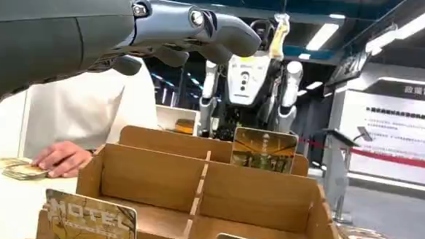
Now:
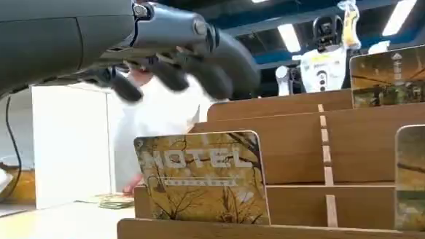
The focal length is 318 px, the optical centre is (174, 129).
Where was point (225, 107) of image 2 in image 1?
[135, 131]
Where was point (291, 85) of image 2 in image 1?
[217, 77]
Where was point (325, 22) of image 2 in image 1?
[260, 27]
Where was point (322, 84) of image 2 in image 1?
[243, 84]
